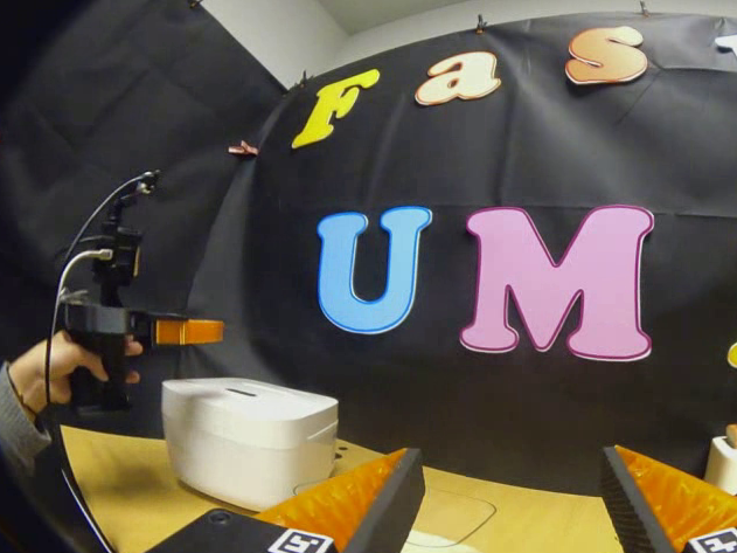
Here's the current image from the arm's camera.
**Question:** The point at (257, 185) vs the point at (724, 356), which is nearer the lens?
(A) the point at (257, 185)
(B) the point at (724, 356)
**Answer:** B

**Question:** Tell which is farther away: the white rice cooker at pixel (250, 439) or the point at (576, 57).
(A) the white rice cooker at pixel (250, 439)
(B) the point at (576, 57)
**Answer:** B

**Question:** State how much farther from the camera the point at (226, 188) is than the point at (474, 140).
(A) 42.8 cm
(B) 22.2 cm
**Answer:** A

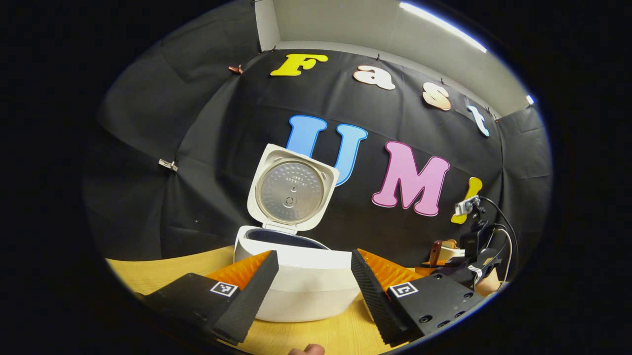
**Question:** The white rice cooker at pixel (301, 281) vs the point at (335, 217), which is nearer the lens?
(A) the point at (335, 217)
(B) the white rice cooker at pixel (301, 281)
**Answer:** B

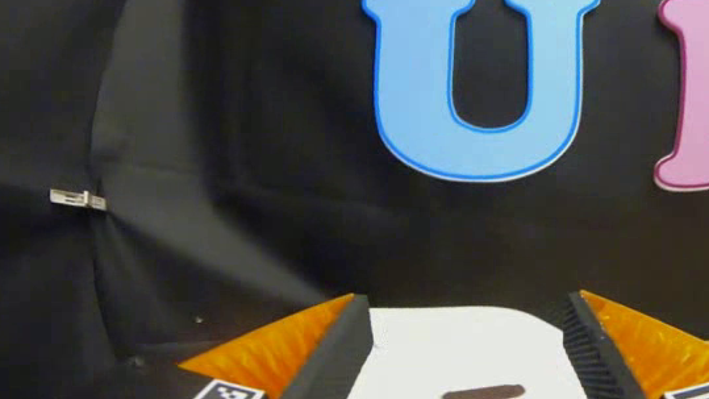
**Question:** The point at (646, 67) vs the point at (207, 245), which is nearer the lens?
(A) the point at (646, 67)
(B) the point at (207, 245)
**Answer:** A

